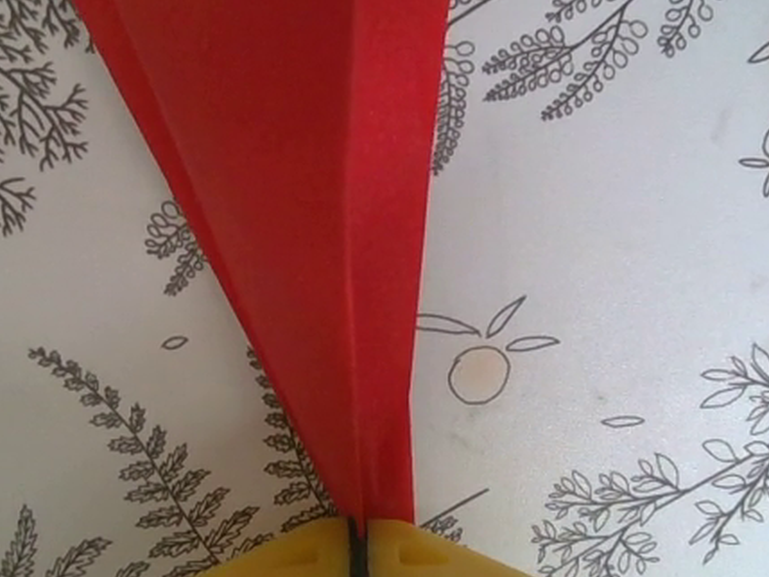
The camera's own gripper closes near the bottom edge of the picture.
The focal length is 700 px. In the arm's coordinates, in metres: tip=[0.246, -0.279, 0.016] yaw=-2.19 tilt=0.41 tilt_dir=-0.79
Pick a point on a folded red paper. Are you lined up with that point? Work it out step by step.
Folded red paper: pixel (287, 137)
Where the gripper would land: (358, 547)
Offset right in the picture ≈ -0.009 m
Offset up in the picture ≈ 0.055 m
Picture right, in the arm's axes = (cos(yaw), sin(yaw)) = (cos(-2.19), sin(-2.19)) = (-0.580, -0.814)
Picture up, in the arm's axes = (-sin(yaw), cos(yaw)) = (0.814, -0.580)
Move = offset right × picture right + offset up × picture up = -0.009 × (-0.580, -0.814) + 0.055 × (0.814, -0.580) = (0.050, -0.025) m
Target = tip + move = (0.246, -0.279) + (0.050, -0.025) = (0.296, -0.304) m
Distance to move = √(0.050² + (-0.025)²) = 0.056 m
Lined up (within 0.02 m)? 0.056 ≥ 0.02, so no
